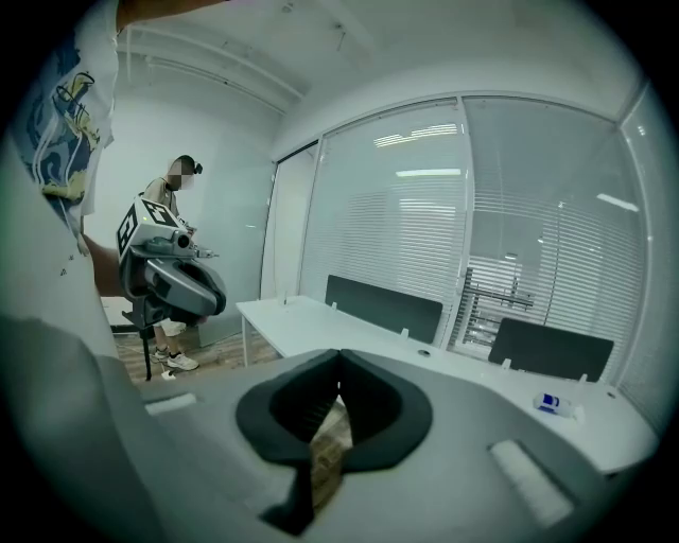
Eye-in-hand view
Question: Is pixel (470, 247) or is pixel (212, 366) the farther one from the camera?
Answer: Pixel (212, 366)

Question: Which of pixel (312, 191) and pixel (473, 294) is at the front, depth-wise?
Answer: Pixel (473, 294)

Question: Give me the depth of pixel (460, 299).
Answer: 26.3 in

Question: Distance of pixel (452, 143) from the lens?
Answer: 26.2 in

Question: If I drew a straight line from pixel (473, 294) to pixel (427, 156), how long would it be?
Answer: 32.1 in

